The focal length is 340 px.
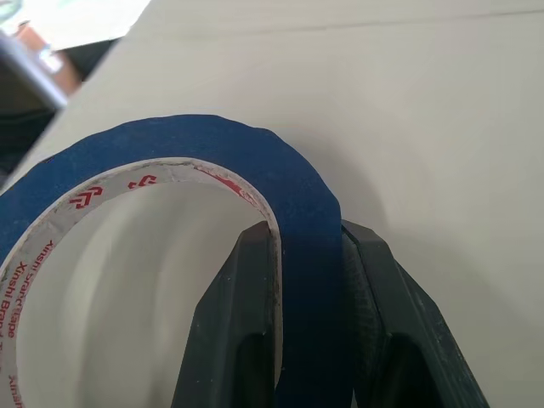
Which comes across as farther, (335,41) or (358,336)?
(335,41)

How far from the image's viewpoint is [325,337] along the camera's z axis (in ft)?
0.239

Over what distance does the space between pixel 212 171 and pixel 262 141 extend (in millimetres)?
18

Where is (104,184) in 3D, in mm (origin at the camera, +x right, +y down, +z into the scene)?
(-56, -7, 111)

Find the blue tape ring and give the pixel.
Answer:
[213, 170]

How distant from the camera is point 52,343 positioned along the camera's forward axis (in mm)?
115

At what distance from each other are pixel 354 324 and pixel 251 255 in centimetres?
2.6

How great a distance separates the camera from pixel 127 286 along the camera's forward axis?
0.120 meters

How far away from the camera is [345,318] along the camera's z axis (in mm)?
74

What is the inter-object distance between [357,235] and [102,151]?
0.088m

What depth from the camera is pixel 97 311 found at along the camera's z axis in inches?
4.64

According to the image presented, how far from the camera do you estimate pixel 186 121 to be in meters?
0.112

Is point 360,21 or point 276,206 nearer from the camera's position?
point 276,206

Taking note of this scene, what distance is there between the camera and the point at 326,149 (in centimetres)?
13.9

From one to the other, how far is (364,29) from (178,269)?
15.6cm

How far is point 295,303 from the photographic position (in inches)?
2.97

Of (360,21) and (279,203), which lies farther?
(360,21)

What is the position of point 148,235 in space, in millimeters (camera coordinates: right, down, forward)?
(-48, 12, 129)
